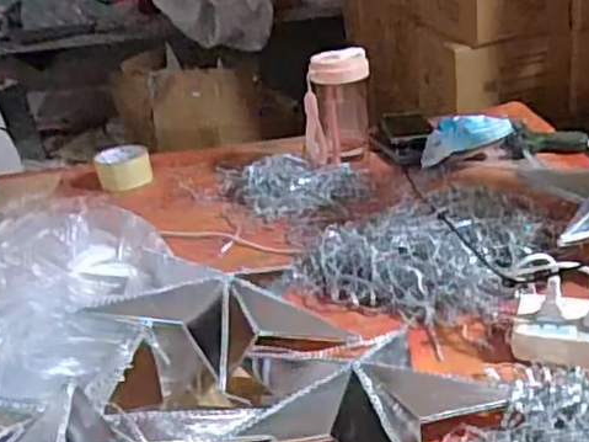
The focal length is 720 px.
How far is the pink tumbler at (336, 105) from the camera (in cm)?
107.9
